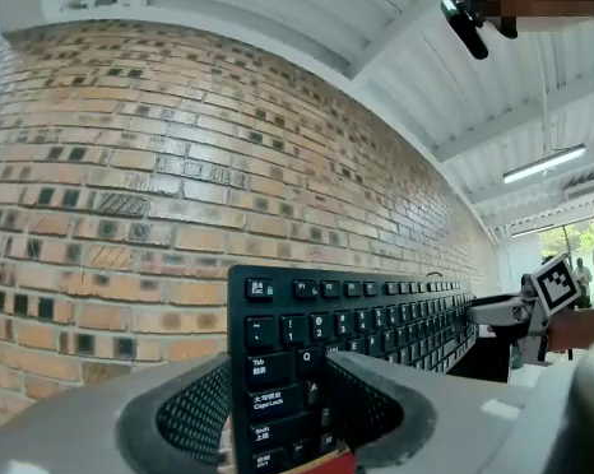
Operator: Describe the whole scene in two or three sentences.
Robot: A black keyboard is held up on its side between the dark, textured fingers of a gripper, with a second gripper bearing a black-and-white square tag at its far end. Behind it is a tan and brown brick wall under a white beamed ceiling. Greenery and a person can be seen in the bright area at the far right.
Operator: Can you measure the surface at [430, 212] to the keyboard @ [283, 373]? In cm, please. Reply in plain English.
Robot: That's roughly 153.3 centimetres.
Operator: Give me the direct distance from the surface at [428, 233] to the surface at [330, 93]. In cm, please. Reply in plain English.
Robot: It's about 101.9 centimetres.
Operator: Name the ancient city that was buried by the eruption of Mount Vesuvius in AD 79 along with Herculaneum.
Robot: Pompeii
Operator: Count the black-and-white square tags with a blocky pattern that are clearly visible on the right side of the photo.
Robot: Just one
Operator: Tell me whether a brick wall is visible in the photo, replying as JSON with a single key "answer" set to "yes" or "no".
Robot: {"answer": "yes"}
Operator: Which one's nearer, the keyboard @ [283, 373] or the surface at [428, 233]? Reply in plain English.
Robot: Should be the keyboard @ [283, 373].
